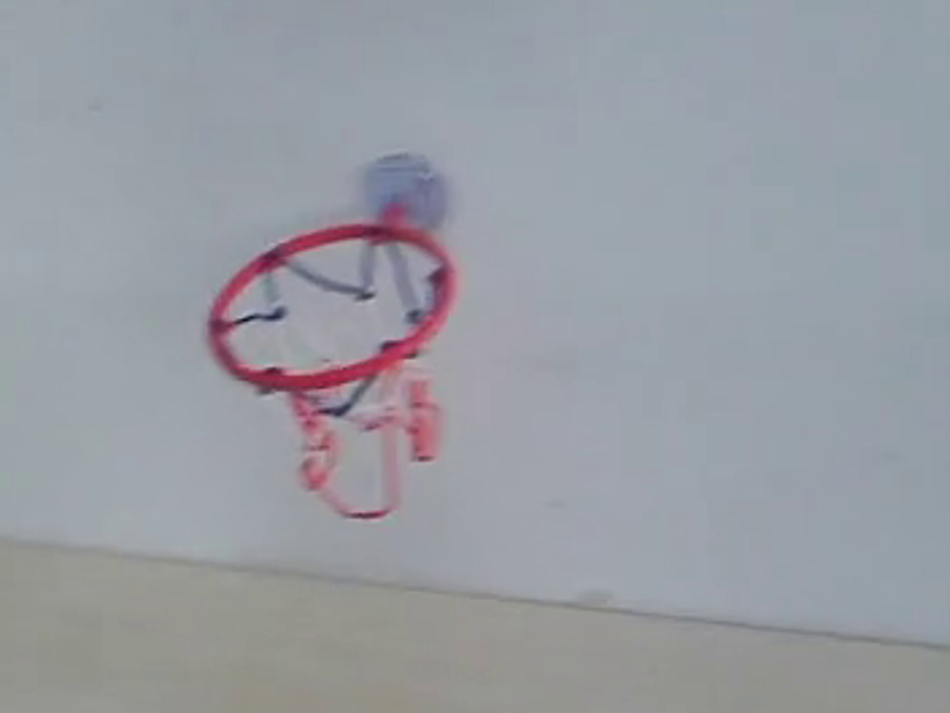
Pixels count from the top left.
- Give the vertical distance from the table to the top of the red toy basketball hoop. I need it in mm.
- 251 millimetres
